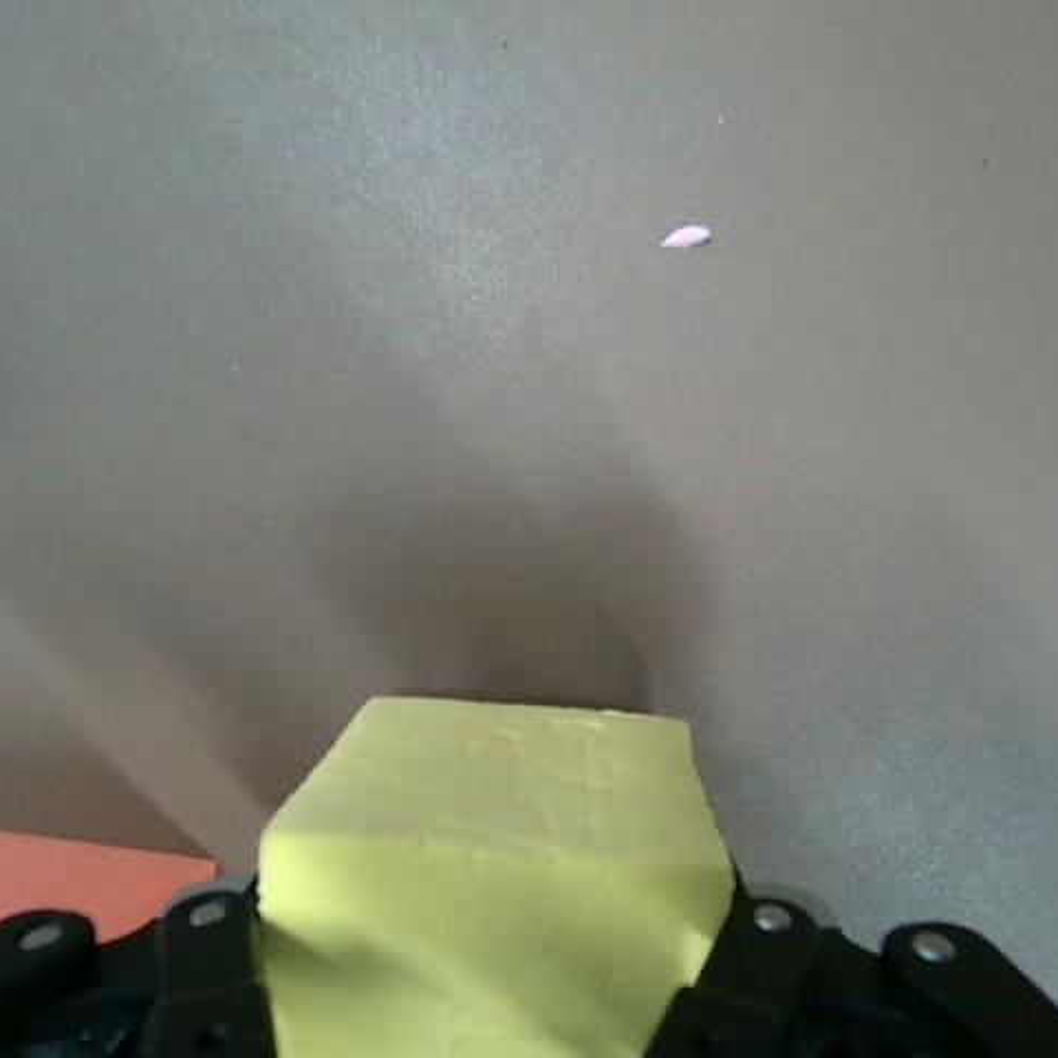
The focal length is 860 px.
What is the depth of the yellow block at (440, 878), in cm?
11.3
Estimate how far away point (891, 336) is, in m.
0.17
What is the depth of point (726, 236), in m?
0.17
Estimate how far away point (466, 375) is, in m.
0.17
